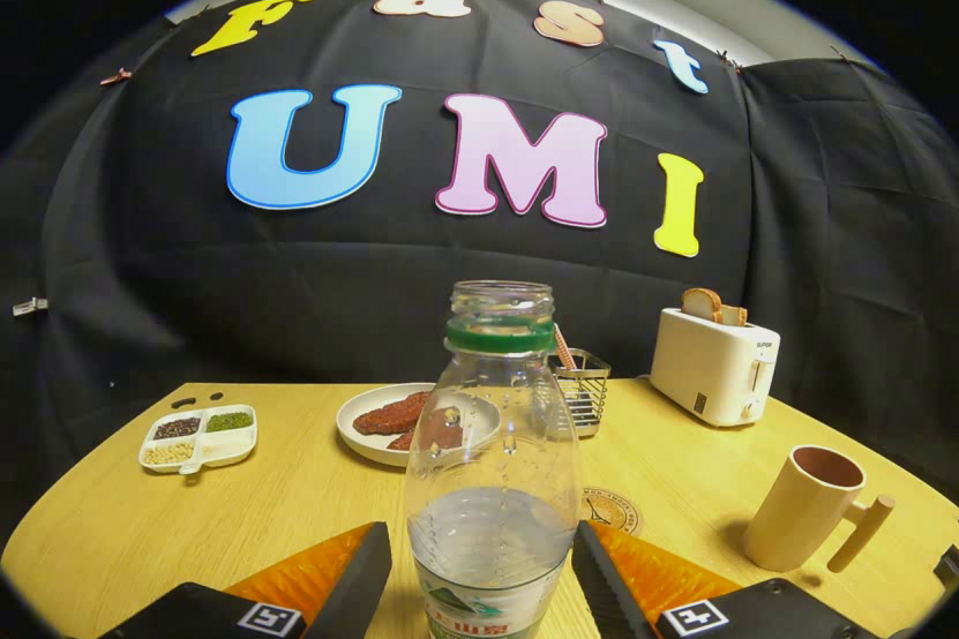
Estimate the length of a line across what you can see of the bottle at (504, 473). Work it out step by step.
Actual span ≈ 5.0 cm
Edge pixels: (406, 473), (576, 473)
Apparent span = 576 - 406 = 170 px
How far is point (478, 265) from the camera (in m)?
0.604
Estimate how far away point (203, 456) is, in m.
0.294
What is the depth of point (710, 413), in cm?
46.6
